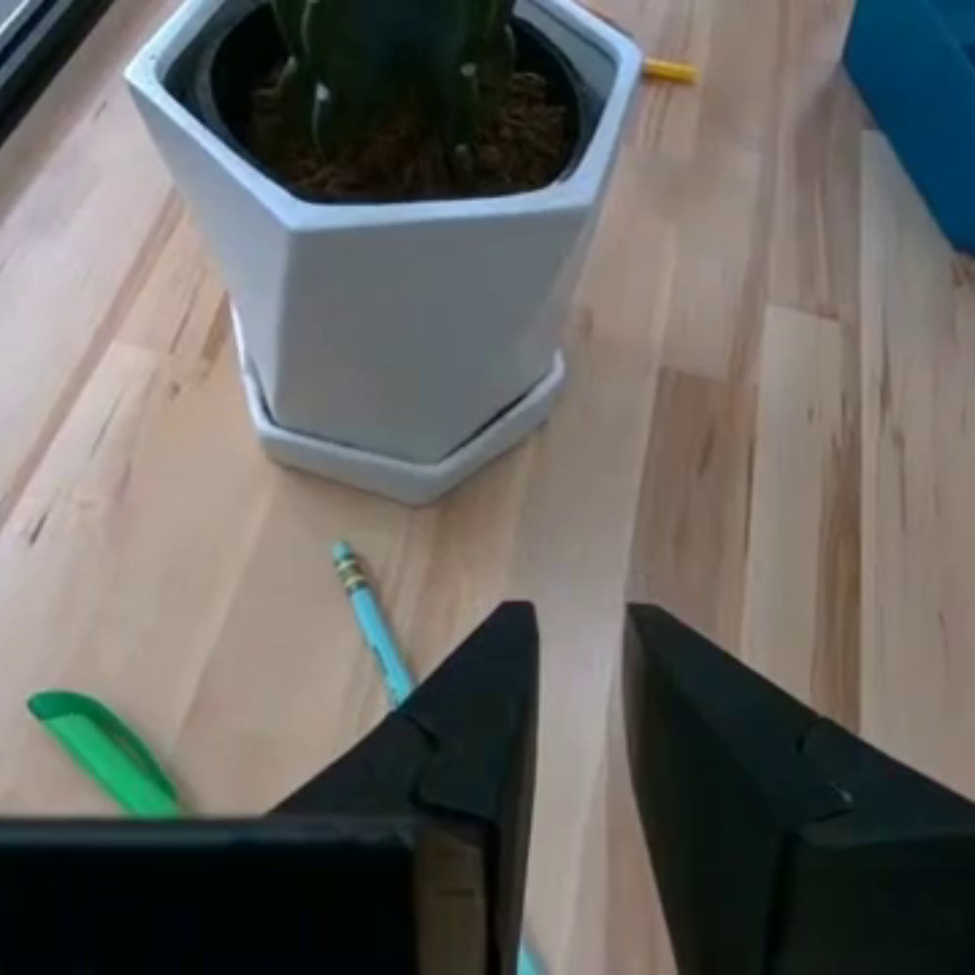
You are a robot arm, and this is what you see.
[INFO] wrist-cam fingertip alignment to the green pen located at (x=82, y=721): Left 5.7 inches, down 4.1 inches.
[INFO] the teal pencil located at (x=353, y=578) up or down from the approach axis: Down.
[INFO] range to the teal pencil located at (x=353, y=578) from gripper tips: 8.3 inches.
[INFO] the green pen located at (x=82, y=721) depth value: 10.7 inches.
